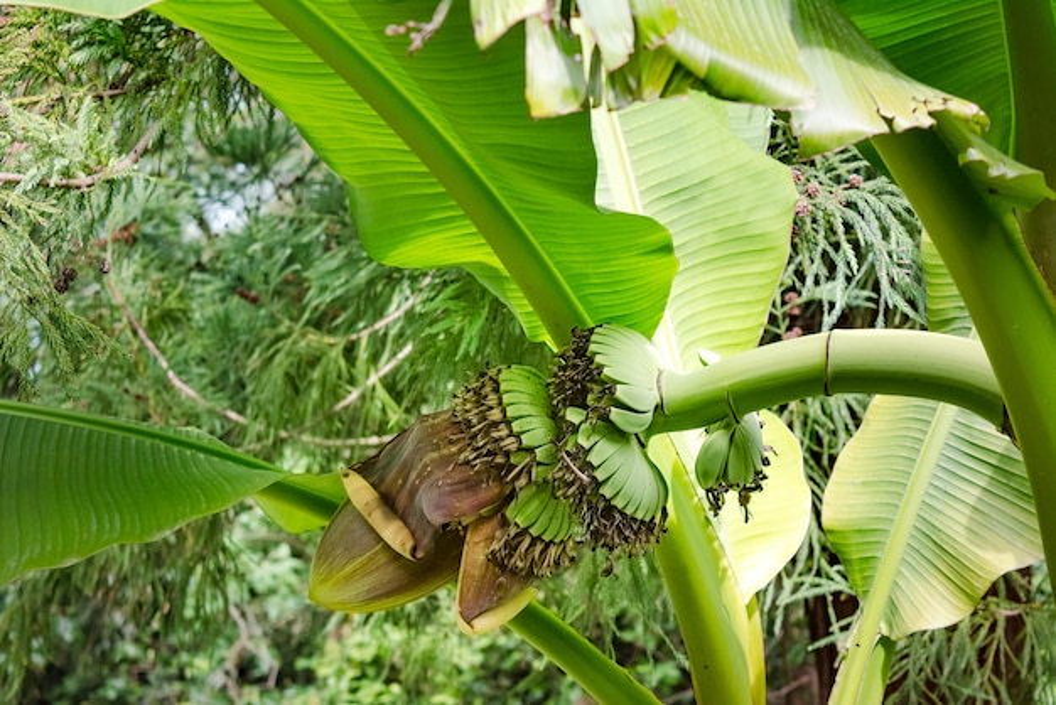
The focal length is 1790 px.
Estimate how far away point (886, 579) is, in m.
2.095
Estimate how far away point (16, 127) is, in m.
2.121
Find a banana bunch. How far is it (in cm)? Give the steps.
Pixel: (506, 424)
Opposite edges: (498, 368), (515, 488)
Span in the image = √((515 - 498)² + (488 - 368)²) = 121 px
Physical span ≈ 11.2 cm
Distance from the camera = focal length × physical span / span in the image = 1790 × 11.2 / 121 = 165.7 cm
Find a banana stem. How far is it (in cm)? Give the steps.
Pixel: (834, 375)
Opposite edges: (662, 388), (989, 365)
Span in the image = √((989 - 662)² + (388 - 365)²) = 328 px
Physical span ≈ 28.8 cm
Distance from the camera = focal length × physical span / span in the image = 1790 × 28.8 / 328 = 157.2 cm
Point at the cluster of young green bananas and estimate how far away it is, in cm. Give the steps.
Pixel: (571, 451)
Opposite edges: (550, 574), (586, 331)
Span in the image = √((586 - 550)² + (574 - 331)²) = 246 px
Physical span ≈ 22.6 cm
Distance from the camera = focal length × physical span / span in the image = 1790 × 22.6 / 246 = 164.4 cm
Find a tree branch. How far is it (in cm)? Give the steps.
Pixel: (238, 415)
Opposite edges: (110, 294), (390, 435)
Span in the image = √((390 - 110)² + (435 - 294)²) = 313 px
Physical span ≈ 55.5 cm
Distance from the camera = focal length × physical span / span in the image = 1790 × 55.5 / 313 = 317.4 cm
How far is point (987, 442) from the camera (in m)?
2.113
